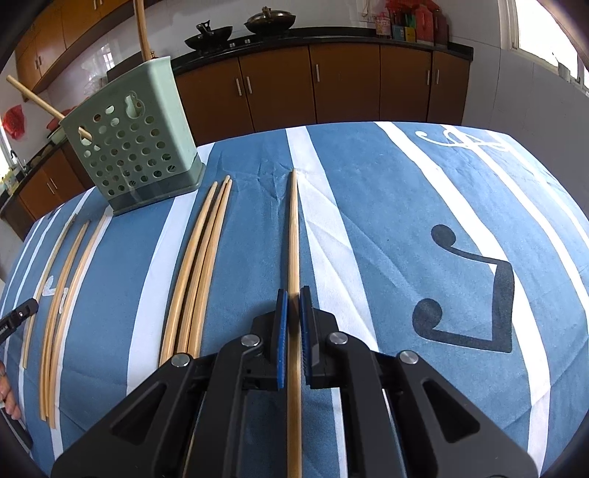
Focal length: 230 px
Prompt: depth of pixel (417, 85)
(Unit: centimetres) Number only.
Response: 105.5

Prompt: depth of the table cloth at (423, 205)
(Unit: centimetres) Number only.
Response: 17.3

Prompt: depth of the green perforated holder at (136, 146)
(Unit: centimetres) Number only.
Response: 16.9

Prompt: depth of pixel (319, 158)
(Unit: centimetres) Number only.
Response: 23.4

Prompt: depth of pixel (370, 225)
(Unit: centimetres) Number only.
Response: 16.5

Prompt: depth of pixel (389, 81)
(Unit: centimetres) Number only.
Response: 105.3

